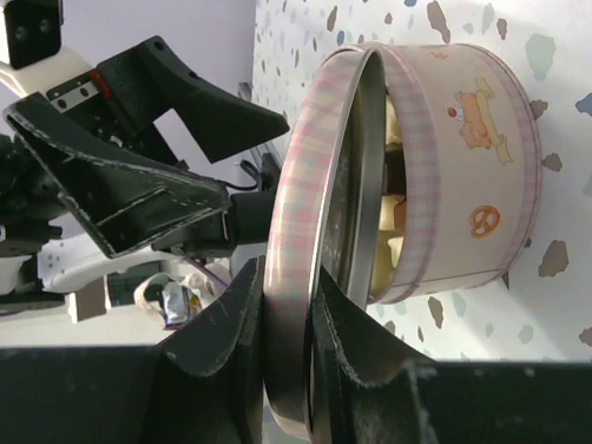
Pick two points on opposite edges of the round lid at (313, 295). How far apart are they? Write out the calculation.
Real size ≈ 10.8 cm
Opposite edges: (293, 433), (351, 51)
Size in pixels = √((351 − 293)² + (433 − 51)²) = 386 px
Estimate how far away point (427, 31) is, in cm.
26.9
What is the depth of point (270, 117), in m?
0.317
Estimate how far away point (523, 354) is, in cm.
22.1
